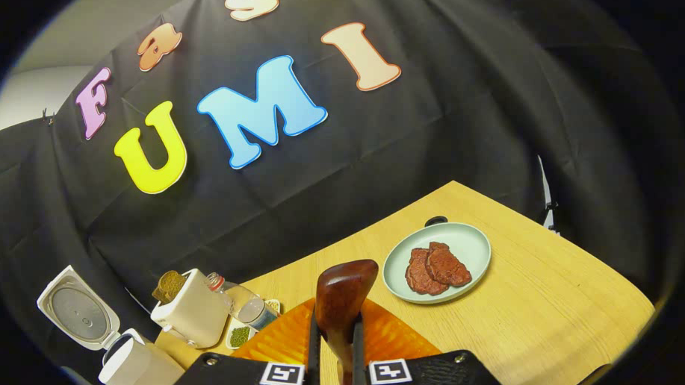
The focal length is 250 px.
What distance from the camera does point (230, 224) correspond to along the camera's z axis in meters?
0.747

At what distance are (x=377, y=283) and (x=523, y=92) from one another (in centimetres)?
66.1

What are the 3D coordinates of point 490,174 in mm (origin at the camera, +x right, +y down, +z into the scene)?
(480, -66, 675)

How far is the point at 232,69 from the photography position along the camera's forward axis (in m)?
0.644

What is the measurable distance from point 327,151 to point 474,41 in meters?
0.615

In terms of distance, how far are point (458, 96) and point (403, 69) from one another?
206mm

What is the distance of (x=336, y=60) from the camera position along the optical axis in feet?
2.197

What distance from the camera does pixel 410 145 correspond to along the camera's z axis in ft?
2.446

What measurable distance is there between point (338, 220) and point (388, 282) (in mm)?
393

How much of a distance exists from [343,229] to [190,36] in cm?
102.4

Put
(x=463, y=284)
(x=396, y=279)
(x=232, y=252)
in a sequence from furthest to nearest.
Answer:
(x=232, y=252)
(x=396, y=279)
(x=463, y=284)

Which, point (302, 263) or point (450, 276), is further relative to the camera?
point (302, 263)

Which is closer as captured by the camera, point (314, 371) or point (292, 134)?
point (314, 371)

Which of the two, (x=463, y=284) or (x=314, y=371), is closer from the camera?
(x=314, y=371)

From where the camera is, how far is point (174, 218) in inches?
28.12

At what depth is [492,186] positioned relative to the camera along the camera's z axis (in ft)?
2.236

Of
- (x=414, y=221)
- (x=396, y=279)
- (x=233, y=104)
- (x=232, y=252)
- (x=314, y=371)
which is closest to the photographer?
(x=314, y=371)

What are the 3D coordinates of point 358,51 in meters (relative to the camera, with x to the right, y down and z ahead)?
(0.058, -0.526, 0.662)

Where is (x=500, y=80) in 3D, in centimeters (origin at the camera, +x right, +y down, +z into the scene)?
(44.6, -35.5, 49.5)

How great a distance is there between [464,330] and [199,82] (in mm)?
1005

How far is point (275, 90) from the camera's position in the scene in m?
0.674

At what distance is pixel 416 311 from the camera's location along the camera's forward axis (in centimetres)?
33.6

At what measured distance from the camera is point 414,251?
18.07 inches
